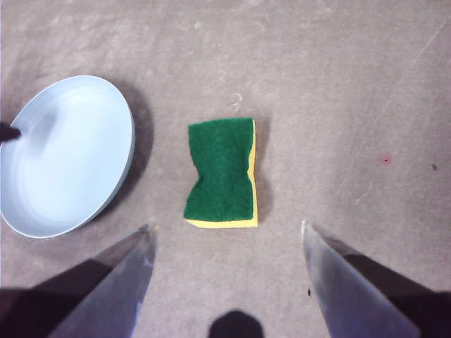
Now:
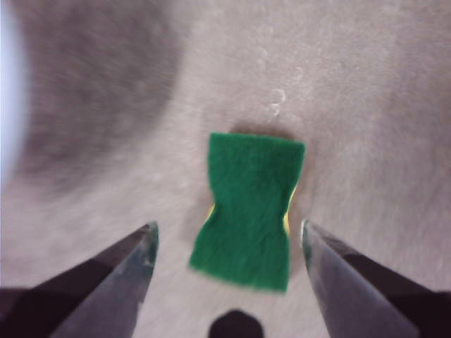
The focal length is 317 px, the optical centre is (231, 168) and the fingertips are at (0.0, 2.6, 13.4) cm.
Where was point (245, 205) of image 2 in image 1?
[216, 166]
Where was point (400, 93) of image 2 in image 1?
[320, 76]
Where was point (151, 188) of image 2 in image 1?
[156, 180]
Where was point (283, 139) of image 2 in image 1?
[237, 117]
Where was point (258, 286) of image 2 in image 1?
[232, 217]
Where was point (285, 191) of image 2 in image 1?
[243, 151]
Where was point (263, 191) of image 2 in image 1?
[227, 154]
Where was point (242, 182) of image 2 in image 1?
[212, 151]
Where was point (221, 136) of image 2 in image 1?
[195, 125]
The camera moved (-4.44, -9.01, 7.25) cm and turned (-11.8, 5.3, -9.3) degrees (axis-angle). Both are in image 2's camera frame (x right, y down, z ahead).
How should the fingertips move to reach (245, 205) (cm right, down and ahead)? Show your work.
Match in image 1: (216, 166)
Lens distortion: small
Without the rotation = (216, 166) rotated by (11.8, -5.3, 9.3) degrees = (192, 95)
Disparity in y = 95 − 205 = -110 px
Pixels from centre = 95 − 168 = -73 px
Depth = (focal length × move down − pixels from centre × move ahead) / disparity = (317 × (-9.01) − (-73) × 7.25) / (-110) = (-2856.17 − (-529.25)) / (-110) = -2326.92 / (-110) = 21.2 cm
Right of the camera = (x − centre x) × depth / focal length = (245 − 231) × 21.2 / 317 = 0.9 cm
Down from the camera = (y − centre y) × depth / focal length = (205 − 168) × 21.2 / 317 = 2.5 cm
Offset = (right, down, depth) − fingertips = (0.9, 2.5, 21.2) − (0.0, 2.6, 13.4) = (0.9, -0.1, 7.8) cm
Between the fingers? no
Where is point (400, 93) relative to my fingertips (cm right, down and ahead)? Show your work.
Match in image 1: (320, 76)
Lens distortion: small
Without the rotation = (320, 76) rotated by (11.8, -5.3, 9.3) degrees = (315, 18)
Disparity in x = 315 − 400 = -85 px
Pixels from centre = 315 − 231 = 84 px
Depth = (focal length × move right − pixels from centre × move ahead) / disparity = (317 × (-4.44) − 84 × 7.25) / (-85) = (-1407.48 − 609) / (-85) = -2016.48 / (-85) = 23.7 cm
Right of the camera = (x − centre x) × depth / focal length = (400 − 231) × 23.7 / 317 = 12.6 cm
Down from the camera = (y − centre y) × depth / focal length = (93 − 168) × 23.7 / 317 = -5.6 cm
Offset = (right, down, depth) − fingertips = (12.6, -5.6, 23.7) − (0.0, 2.6, 13.4) = (12.6, -8.2, 10.3) cm
Between the fingers? no
